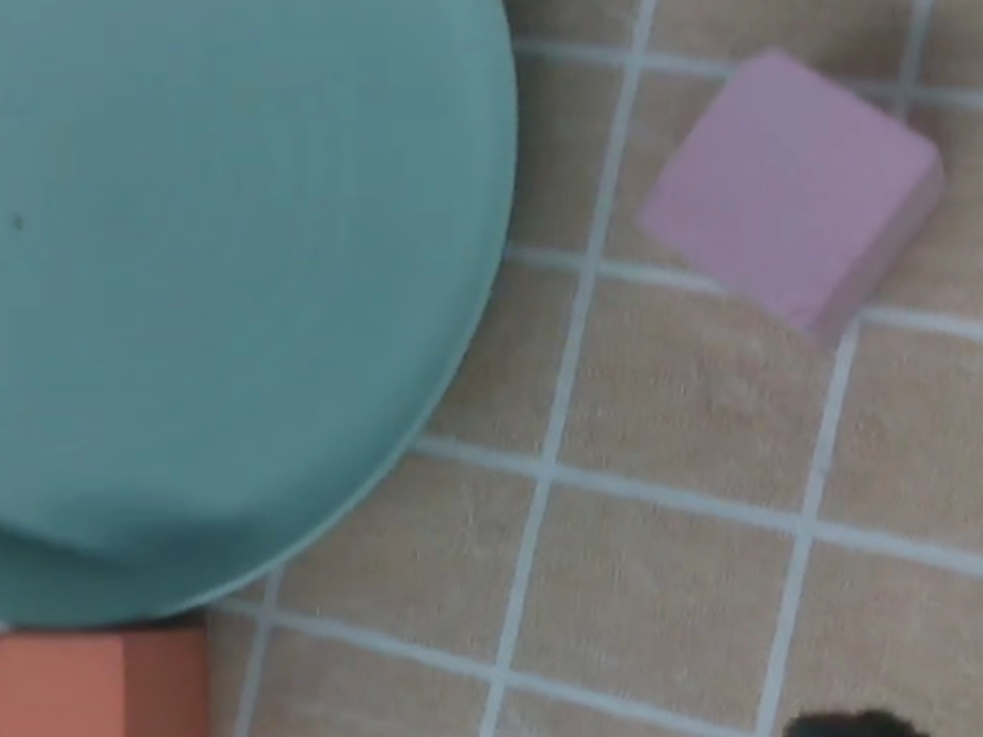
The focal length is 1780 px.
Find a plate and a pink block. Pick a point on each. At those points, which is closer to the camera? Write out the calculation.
Plate: pixel (97, 146), depth ≈ 36.8 cm
Pink block: pixel (796, 192), depth ≈ 28.5 cm
Compare the depths: 28.5 < 36.8
Closer to the camera: pink block
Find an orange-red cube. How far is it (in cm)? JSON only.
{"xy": [79, 698], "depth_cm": 32.3}
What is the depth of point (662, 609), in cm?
32.1
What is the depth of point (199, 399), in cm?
35.5
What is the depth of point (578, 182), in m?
0.333
